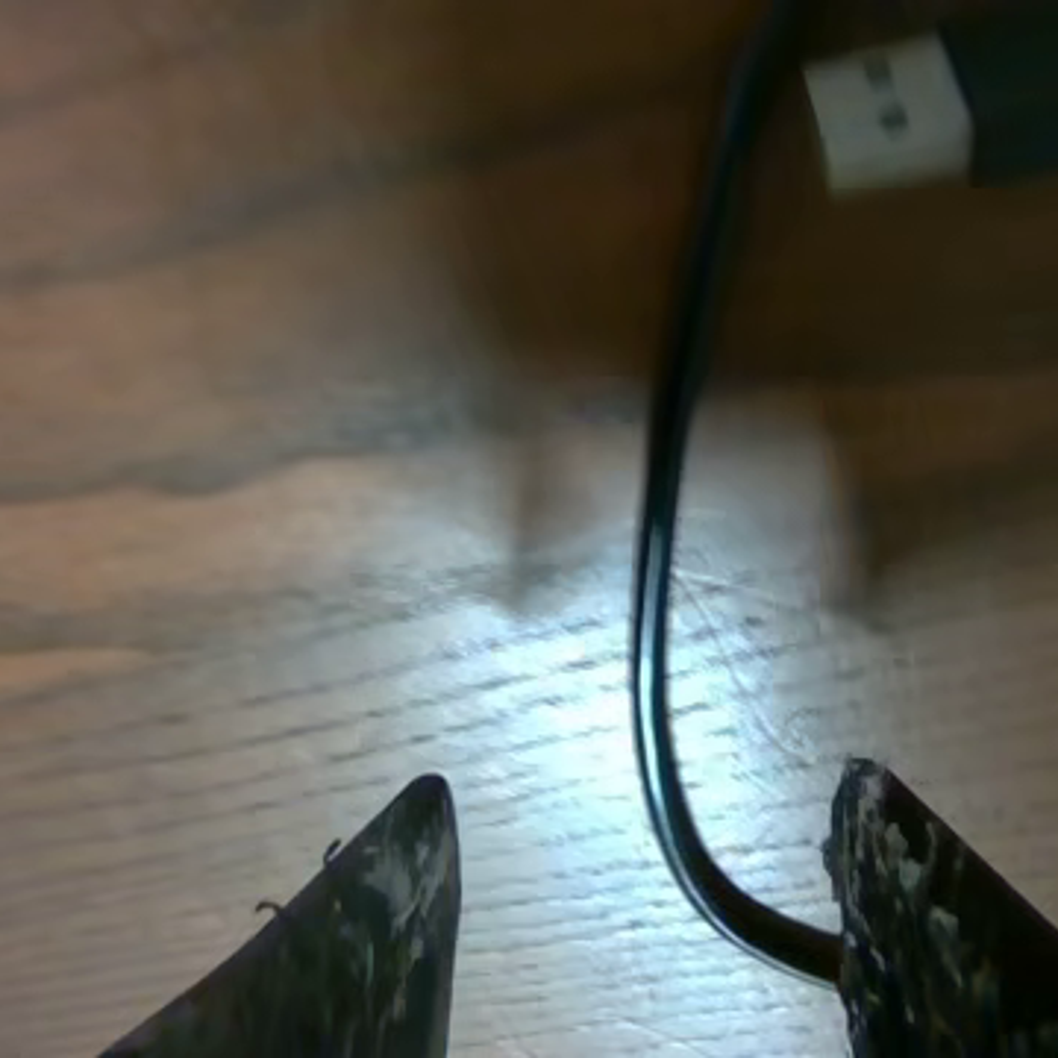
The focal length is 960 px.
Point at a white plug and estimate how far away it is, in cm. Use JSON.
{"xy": [883, 89], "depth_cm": 9.1}
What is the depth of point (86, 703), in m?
0.126
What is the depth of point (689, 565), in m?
0.113
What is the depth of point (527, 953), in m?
0.139
